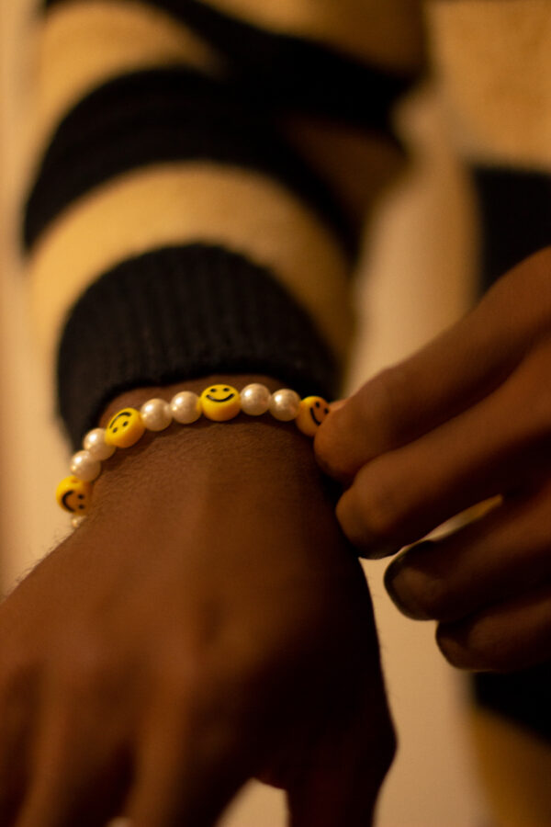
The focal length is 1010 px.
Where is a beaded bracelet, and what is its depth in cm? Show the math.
Pixel: (185, 415)
Endpoints: (58, 485), (320, 397)
Apparent size = √((320 - 58)² + (485 - 397)²) = 276 px
True size ≈ 7.3 cm
Distance = focal length × true size / apparent size = 1010 × 7.3 / 276 = 26.7 cm
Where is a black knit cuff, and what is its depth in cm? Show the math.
Pixel: (182, 329)
Endpoints: (61, 345), (309, 318)
Apparent size = √((309 - 61)² + (345 - 318)²) = 249 px
True size ≈ 7.3 cm
Distance = focal length × true size / apparent size = 1010 × 7.3 / 249 = 29.6 cm
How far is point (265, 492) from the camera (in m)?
0.25
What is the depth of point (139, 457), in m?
0.26
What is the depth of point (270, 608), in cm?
22.3
